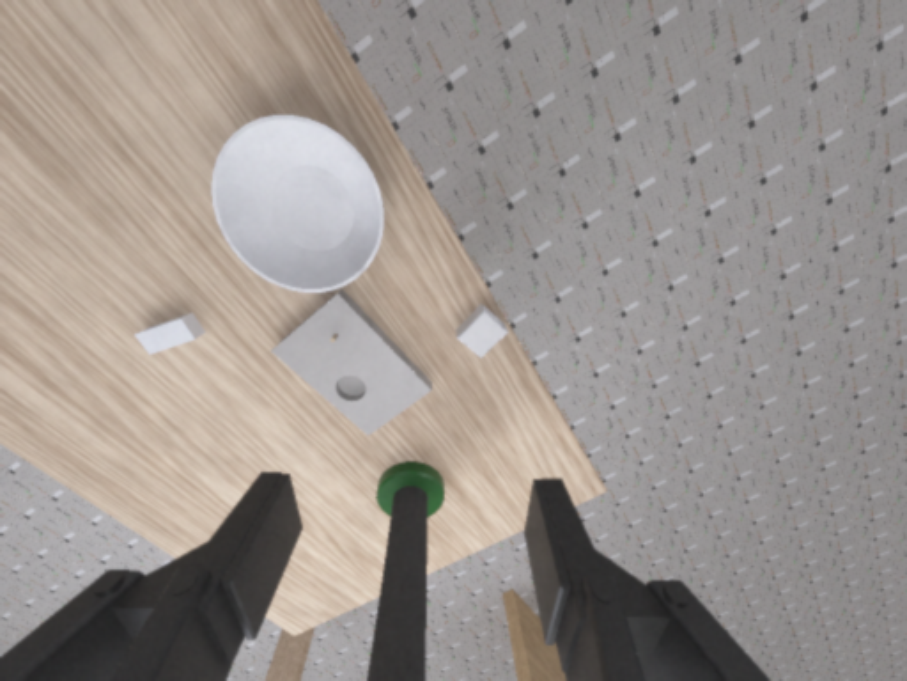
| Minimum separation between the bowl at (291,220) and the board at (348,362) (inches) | 0.7 |
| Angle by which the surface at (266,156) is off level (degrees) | 46 |
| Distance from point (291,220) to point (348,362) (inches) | 5.8 |
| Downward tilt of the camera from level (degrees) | 66 |
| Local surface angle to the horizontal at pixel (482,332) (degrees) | 0 |
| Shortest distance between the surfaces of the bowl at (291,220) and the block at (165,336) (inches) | 4.1 |
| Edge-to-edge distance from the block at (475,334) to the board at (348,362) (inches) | 2.4 |
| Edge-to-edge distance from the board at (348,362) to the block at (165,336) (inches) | 2.9 |
